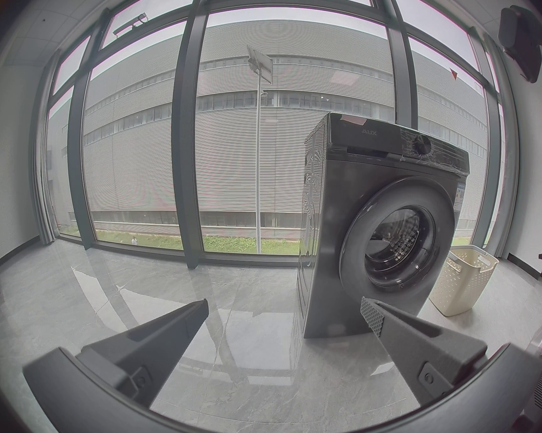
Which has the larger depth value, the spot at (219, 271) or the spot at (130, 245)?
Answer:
the spot at (130, 245)
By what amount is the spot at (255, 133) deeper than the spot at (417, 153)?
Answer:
62.4 centimetres
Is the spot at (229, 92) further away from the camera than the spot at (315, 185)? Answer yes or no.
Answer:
yes
